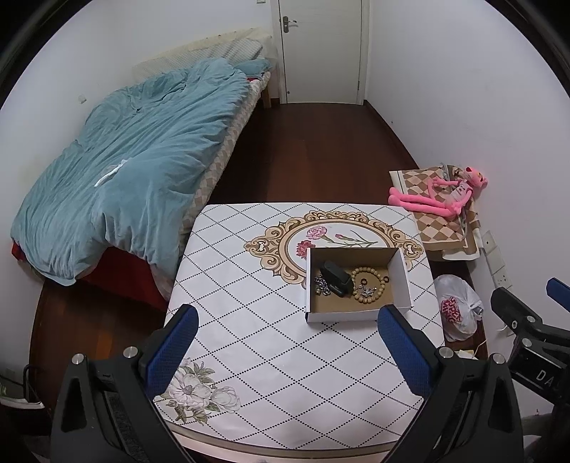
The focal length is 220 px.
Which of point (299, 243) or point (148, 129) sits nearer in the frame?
point (299, 243)

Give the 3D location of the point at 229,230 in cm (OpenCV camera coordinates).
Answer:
(-13.5, -2.9, 51.3)

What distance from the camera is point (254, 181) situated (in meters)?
1.296

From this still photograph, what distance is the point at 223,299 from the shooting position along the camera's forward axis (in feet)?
1.356

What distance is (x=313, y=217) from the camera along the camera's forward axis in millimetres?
520

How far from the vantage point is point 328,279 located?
40.0cm

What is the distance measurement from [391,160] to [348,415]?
1.578 metres

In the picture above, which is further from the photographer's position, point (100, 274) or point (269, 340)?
point (100, 274)

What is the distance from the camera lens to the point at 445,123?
0.801 metres

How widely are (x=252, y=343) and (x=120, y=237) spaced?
0.364 meters

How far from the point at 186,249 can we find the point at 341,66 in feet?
7.532

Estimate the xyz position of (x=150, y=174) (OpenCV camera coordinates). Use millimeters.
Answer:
(-324, -162, 430)

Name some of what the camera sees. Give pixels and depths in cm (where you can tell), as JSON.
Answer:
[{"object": "teal duvet", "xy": [125, 171], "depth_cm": 41.4}, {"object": "white door", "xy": [321, 50]}, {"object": "patterned table", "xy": [264, 342], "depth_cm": 36.2}, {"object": "white cardboard box", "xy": [401, 271], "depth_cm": 36.0}, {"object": "wooden bead bracelet", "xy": [369, 276]}]

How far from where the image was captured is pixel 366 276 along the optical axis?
42.1 centimetres

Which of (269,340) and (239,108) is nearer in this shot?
(269,340)

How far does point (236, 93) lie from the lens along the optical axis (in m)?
0.879

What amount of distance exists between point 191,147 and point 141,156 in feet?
0.505

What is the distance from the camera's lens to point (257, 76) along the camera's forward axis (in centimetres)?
133.8
